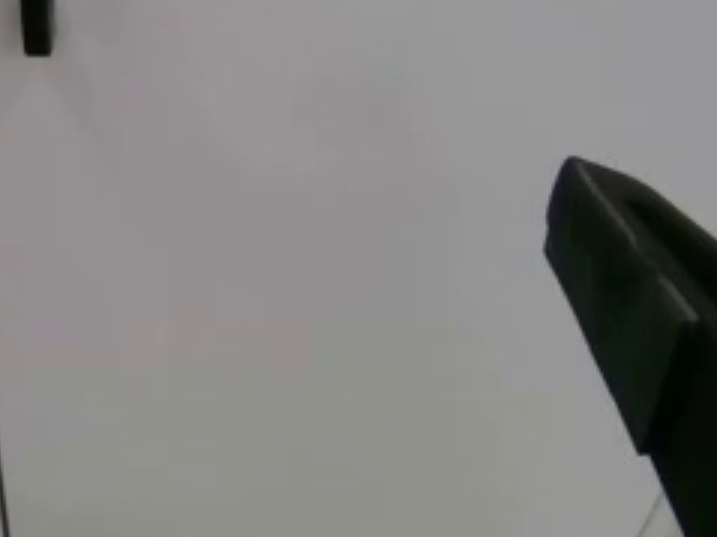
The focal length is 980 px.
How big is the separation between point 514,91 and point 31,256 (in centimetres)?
23.0

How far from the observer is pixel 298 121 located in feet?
1.41

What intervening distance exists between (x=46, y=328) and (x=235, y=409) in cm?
11.7

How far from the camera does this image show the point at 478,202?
476 millimetres

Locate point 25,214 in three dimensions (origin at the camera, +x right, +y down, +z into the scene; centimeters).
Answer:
(-15.3, -2.4, 43.0)

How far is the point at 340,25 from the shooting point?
0.40 m

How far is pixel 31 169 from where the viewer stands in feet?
1.36

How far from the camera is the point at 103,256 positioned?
1.492ft

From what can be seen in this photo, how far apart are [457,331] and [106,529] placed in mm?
247

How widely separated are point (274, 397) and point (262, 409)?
0.01m

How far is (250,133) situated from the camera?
0.43m

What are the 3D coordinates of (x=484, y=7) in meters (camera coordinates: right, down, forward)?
(0.048, -0.105, 0.411)

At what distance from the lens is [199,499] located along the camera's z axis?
58.4 centimetres

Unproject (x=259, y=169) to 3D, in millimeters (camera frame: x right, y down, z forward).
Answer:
(-45, -44, 441)

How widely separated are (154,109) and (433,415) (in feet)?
0.82

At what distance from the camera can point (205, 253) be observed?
465mm

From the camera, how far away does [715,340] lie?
102 mm
